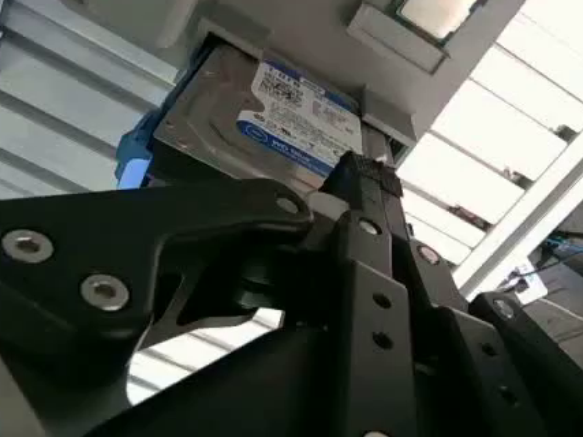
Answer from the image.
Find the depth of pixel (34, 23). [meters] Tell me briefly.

Looking through the camera, pixel (34, 23) is about 0.317 m away.

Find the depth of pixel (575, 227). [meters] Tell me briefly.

Looking through the camera, pixel (575, 227) is about 1.306 m away.

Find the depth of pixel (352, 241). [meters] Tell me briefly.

Looking through the camera, pixel (352, 241) is about 0.110 m away.

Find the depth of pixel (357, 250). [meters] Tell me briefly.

Looking through the camera, pixel (357, 250) is about 0.107 m away.

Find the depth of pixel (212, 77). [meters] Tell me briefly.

Looking through the camera, pixel (212, 77) is about 0.232 m away.

